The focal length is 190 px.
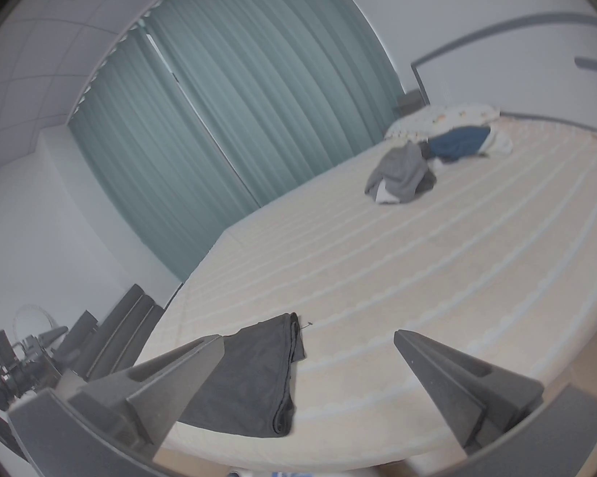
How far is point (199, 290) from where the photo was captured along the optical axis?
771mm

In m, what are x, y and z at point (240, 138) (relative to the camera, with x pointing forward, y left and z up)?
(1.505, 0.510, 0.873)

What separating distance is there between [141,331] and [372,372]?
2421mm

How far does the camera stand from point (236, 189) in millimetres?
1715

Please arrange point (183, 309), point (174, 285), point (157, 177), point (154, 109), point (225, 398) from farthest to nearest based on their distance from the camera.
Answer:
point (174, 285) → point (157, 177) → point (154, 109) → point (183, 309) → point (225, 398)

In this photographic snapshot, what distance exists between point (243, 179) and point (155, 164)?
97.6cm

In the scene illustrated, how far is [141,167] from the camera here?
1587mm

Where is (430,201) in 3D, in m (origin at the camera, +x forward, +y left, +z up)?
(0.424, -0.343, 0.099)

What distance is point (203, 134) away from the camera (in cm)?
146.4

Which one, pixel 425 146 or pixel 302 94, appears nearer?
pixel 425 146

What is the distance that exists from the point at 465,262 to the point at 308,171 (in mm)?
1543

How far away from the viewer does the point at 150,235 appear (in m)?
1.979

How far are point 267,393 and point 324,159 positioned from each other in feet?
5.470

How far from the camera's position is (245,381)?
11.07 inches

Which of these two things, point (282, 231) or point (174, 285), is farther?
point (174, 285)

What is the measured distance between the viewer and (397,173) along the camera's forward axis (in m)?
0.479

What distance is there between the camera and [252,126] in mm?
1457

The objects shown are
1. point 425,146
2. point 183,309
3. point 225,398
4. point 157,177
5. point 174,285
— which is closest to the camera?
point 225,398

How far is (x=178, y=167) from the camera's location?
1.600 m

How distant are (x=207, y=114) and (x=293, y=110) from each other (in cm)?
75.2

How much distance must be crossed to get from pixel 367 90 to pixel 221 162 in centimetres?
145.9

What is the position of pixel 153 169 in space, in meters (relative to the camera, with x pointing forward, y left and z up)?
(1.605, 1.514, 0.721)
